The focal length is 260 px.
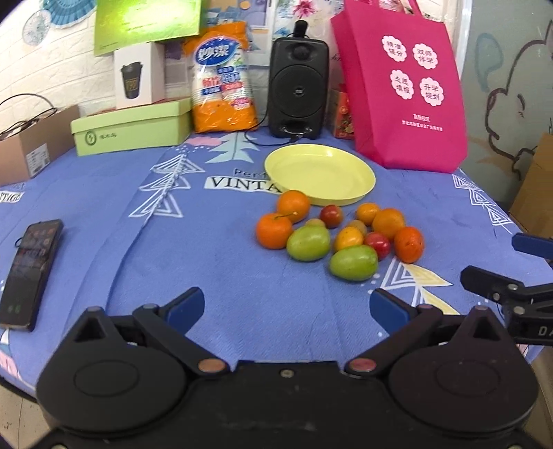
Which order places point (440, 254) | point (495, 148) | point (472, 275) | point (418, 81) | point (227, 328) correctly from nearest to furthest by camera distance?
point (472, 275)
point (227, 328)
point (440, 254)
point (418, 81)
point (495, 148)

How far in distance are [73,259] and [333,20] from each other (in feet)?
2.304

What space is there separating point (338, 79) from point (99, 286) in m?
0.651

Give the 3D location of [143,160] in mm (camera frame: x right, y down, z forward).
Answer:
(-273, -129, 428)

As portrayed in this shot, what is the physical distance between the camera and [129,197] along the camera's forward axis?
1.100 feet

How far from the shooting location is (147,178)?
1.231 ft

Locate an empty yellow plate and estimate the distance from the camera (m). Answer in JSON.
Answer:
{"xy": [319, 176], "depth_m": 0.426}

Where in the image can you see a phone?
(29, 272)

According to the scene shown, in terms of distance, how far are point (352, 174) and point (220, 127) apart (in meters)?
0.311

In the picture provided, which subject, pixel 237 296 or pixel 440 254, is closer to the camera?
pixel 237 296

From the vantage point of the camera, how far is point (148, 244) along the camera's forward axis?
26.7 cm

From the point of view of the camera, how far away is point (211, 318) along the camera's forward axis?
0.677 ft

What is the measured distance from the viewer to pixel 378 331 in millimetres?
206

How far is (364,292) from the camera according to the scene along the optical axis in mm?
240

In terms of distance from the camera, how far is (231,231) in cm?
30.3

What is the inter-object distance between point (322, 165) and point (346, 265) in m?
0.267

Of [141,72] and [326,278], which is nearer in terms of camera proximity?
[326,278]

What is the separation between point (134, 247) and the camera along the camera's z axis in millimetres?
259

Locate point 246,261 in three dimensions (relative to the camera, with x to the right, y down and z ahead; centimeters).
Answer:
(-4.1, 3.5, 26.5)
